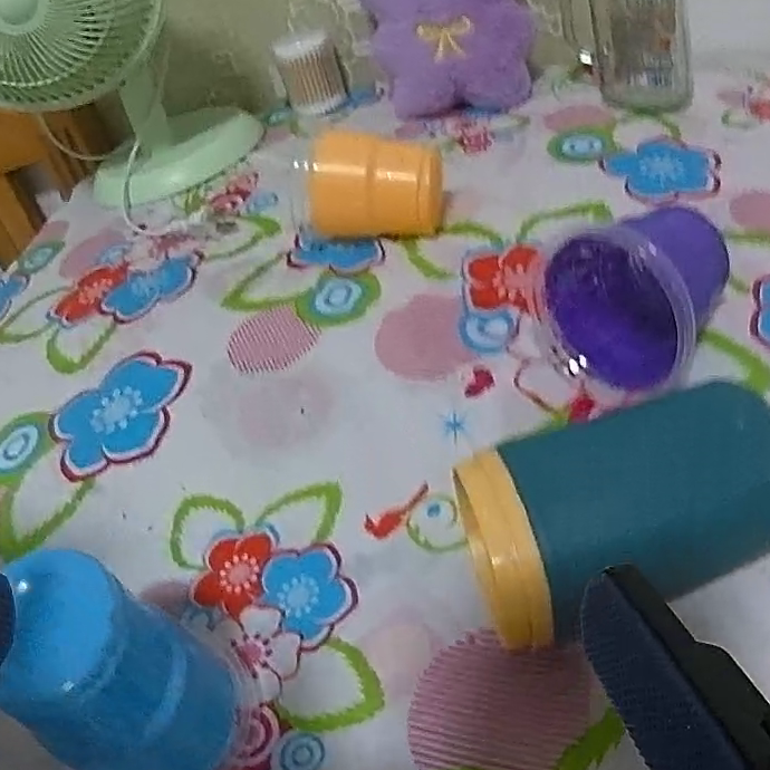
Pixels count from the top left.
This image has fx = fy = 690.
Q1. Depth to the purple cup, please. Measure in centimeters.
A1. 29.4 cm

